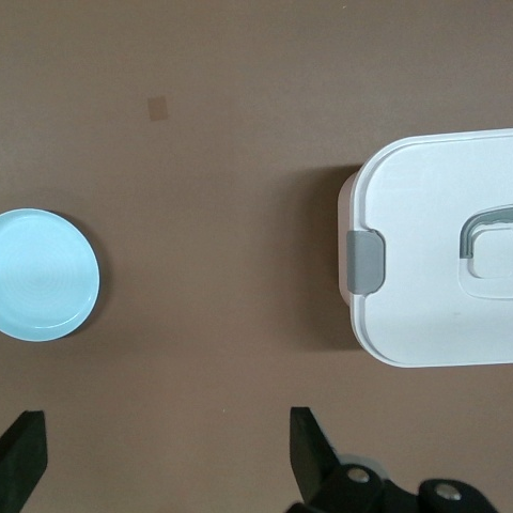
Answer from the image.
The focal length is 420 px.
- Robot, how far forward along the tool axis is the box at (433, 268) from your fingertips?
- To be level with the box, the gripper must still advance 10.0 inches.
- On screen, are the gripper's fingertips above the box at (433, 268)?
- No.
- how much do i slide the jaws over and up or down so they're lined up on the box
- To aim the arm at the box, jog it 9.8 inches right and 1.3 inches up.
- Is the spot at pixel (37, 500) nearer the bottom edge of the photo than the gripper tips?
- Yes.
